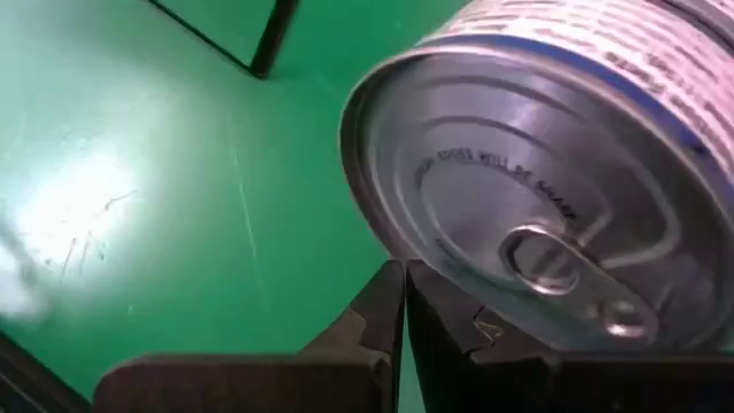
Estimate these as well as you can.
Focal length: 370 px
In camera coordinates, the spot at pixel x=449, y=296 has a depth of 0.08 m.
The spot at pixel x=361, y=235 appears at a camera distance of 0.16 m.
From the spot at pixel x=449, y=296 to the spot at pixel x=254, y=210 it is 0.12 m.
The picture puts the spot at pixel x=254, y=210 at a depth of 0.17 m.
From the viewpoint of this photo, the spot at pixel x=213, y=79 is 0.19 m away.
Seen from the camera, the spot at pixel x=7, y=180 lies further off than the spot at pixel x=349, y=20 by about 0.06 m.
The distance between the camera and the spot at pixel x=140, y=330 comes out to 0.19 m.
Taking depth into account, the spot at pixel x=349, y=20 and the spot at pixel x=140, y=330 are 0.18 m apart.
